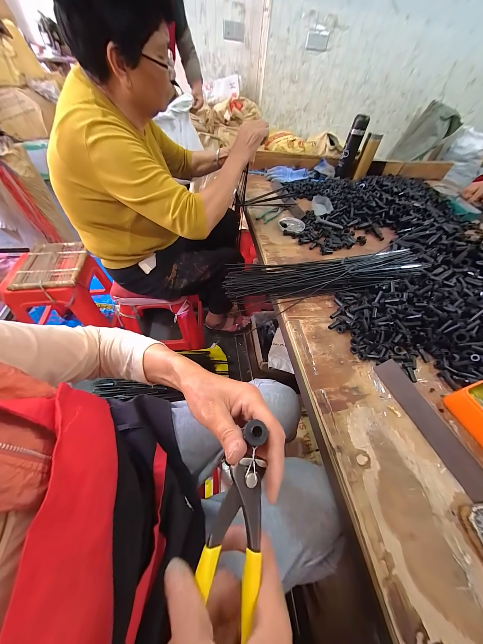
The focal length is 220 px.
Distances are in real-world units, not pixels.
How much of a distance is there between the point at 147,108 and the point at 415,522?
954 mm

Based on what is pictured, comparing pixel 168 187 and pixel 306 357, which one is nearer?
pixel 306 357

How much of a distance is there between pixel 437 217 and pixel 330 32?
6.418ft

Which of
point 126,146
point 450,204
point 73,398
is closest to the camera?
point 73,398

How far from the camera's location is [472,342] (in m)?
0.441

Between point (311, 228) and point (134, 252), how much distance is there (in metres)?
0.594

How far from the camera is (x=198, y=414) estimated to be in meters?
0.216

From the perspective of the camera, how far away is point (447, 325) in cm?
46.9

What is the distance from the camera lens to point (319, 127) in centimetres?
207.2

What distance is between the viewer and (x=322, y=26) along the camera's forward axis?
159.0 cm

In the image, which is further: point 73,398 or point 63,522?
point 73,398

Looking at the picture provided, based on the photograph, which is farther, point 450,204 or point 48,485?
point 450,204

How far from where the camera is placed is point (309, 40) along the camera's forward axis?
5.468 ft

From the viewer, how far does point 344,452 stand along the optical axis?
33.9 cm

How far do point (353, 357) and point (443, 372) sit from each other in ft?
0.564

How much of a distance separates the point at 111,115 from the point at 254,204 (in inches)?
18.98

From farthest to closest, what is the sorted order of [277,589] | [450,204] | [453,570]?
1. [450,204]
2. [453,570]
3. [277,589]

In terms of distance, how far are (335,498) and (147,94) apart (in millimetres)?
909

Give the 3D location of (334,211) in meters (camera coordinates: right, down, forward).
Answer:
(0.328, -0.389, 0.767)

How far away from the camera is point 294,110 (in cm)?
189.7

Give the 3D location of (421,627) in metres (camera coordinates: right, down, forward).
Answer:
(0.195, 0.331, 0.236)

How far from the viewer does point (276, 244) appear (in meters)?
0.680

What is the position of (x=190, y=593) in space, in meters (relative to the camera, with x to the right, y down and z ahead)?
(-0.032, 0.168, 0.135)
